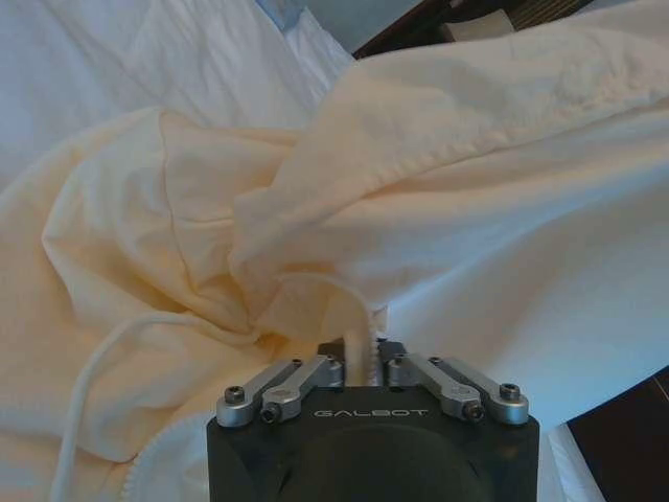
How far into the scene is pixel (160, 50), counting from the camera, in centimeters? 41.1 centimeters.
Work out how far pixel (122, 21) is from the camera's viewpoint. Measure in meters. 0.377 meters.
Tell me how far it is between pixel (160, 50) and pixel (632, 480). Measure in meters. 1.696 meters.
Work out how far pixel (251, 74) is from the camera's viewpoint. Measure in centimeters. 59.5 centimeters.
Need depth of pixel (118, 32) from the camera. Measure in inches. 14.4 inches.
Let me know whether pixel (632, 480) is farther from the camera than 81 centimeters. Yes.
